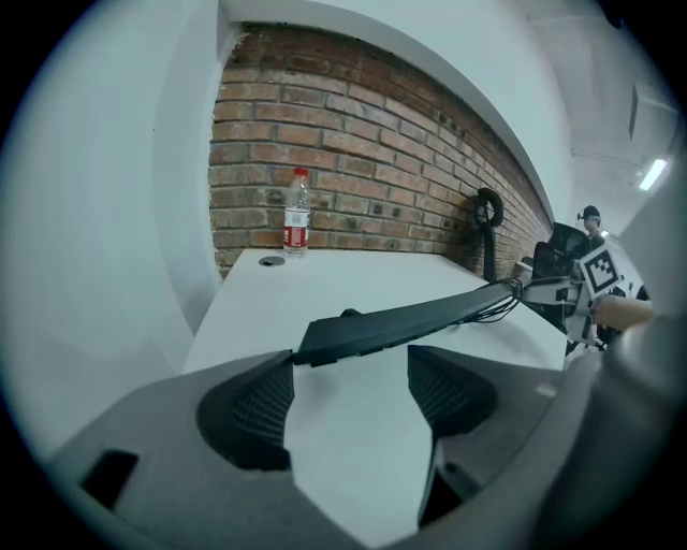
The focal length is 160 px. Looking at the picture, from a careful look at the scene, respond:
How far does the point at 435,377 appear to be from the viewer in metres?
0.061

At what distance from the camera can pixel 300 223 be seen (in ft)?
1.218

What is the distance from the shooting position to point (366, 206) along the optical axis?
1.636 ft

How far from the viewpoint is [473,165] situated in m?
0.558

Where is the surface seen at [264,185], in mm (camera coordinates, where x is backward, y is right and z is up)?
(-376, -222, 235)

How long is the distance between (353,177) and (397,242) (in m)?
0.287

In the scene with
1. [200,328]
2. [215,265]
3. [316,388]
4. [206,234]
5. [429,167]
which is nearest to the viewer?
[316,388]

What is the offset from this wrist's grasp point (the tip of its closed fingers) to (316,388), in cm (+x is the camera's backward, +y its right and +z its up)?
(-3.5, -4.0, -6.5)

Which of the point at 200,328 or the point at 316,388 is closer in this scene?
the point at 316,388

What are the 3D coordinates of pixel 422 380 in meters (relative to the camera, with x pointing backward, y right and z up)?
(-0.072, 0.039, -0.057)

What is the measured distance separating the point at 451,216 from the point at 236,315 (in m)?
0.824

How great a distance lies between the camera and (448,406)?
5.0 cm

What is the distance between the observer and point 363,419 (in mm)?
121

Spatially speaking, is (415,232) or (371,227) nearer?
(371,227)

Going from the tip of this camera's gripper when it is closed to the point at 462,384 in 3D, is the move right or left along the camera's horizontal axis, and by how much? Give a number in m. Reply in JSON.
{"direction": "right", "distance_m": 0.033}

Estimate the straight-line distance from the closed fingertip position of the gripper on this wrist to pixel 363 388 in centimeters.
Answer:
8.2

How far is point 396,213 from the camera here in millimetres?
544

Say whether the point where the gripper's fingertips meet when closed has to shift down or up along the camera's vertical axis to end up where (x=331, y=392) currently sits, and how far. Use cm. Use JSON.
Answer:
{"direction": "down", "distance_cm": 6.9}

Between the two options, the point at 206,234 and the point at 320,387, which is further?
the point at 206,234

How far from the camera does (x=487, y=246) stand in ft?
1.516

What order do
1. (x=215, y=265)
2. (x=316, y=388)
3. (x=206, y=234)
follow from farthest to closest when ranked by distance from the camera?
(x=215, y=265) > (x=206, y=234) > (x=316, y=388)

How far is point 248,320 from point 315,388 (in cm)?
13.6

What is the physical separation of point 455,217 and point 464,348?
66.3cm

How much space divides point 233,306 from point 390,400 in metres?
0.255

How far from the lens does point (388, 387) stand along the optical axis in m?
0.155

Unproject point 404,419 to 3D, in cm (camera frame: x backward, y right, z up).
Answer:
(-12.2, 5.5, -14.3)

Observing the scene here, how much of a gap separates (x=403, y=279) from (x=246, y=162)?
51.0 cm
